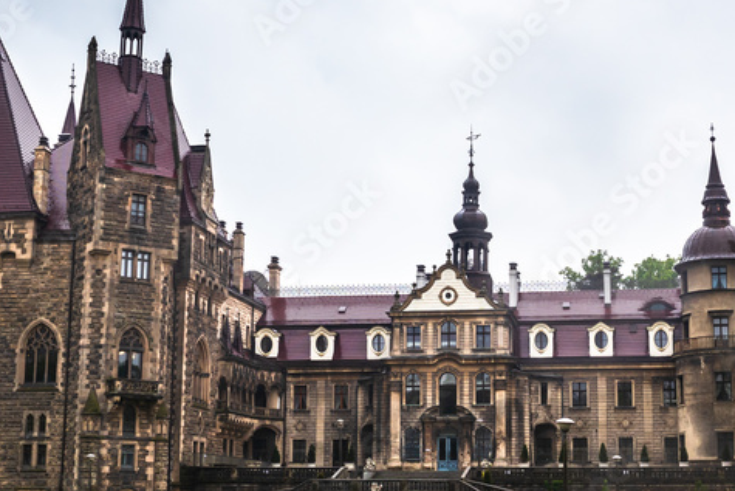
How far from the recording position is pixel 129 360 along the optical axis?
56.0 meters

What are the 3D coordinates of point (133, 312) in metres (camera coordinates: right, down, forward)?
(-11.92, 3.44, 56.40)

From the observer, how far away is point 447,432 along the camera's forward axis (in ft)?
207

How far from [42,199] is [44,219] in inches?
50.1

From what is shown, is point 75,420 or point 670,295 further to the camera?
point 670,295

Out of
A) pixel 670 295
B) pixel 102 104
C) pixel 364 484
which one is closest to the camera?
pixel 364 484

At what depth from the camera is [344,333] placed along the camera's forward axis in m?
71.3

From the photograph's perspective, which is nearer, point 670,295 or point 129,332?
point 129,332

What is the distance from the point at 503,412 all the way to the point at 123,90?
28.0 meters

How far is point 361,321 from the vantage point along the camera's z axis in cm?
7264

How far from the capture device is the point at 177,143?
60.2 m

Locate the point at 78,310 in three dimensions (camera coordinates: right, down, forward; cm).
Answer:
(-1483, 337, 5680)

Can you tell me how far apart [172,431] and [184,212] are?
1206 cm

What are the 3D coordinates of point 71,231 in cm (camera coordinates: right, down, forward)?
(-1550, -70, 5823)

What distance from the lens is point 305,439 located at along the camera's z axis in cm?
6927

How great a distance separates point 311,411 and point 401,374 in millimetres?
8310

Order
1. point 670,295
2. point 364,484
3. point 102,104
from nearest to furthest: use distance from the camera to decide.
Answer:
1. point 364,484
2. point 102,104
3. point 670,295

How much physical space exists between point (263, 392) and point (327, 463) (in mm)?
6193

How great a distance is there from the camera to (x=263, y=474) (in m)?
56.3

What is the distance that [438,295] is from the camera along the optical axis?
65.0 metres

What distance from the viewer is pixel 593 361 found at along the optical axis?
65470mm

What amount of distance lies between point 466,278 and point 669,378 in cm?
1379

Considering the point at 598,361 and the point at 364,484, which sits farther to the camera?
the point at 598,361
